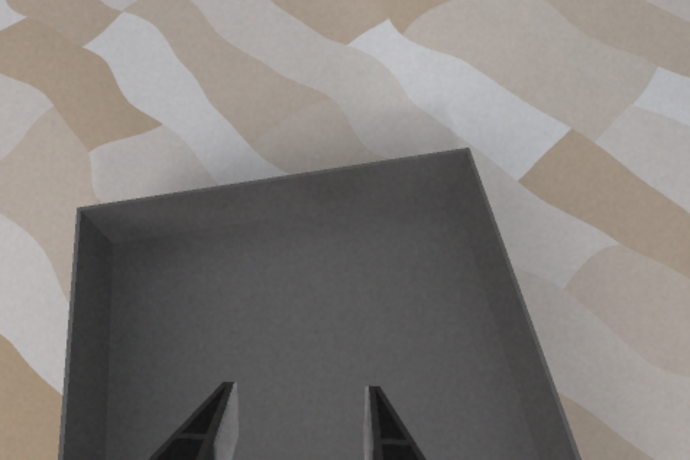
Question: How far ahead of the fingertips is the tray at column 307, row 318, measured along the gripper's pointing direction? [cm] Format: JSON
Answer: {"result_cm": 12.1}

Question: How far ahead of the fingertips is point column 469, row 426, measured along the gripper's pointing direction? [cm] Format: JSON
Answer: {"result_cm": 8.6}

Question: How big a vertical shift, in the end effector's frame, aims the gripper at point column 469, row 426? [cm] Format: JSON Count up as positive.
Answer: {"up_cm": -7.4}

Question: What lateral correction lines the TCP up with point column 469, row 426? [cm] Format: JSON Use signs: + is right.
Answer: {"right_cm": 7.4}

Question: Tell me if the tool tip is pointed at the tray at column 307, row 318 with no more than 2 cm of miss. Format: JSON
Answer: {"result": false}

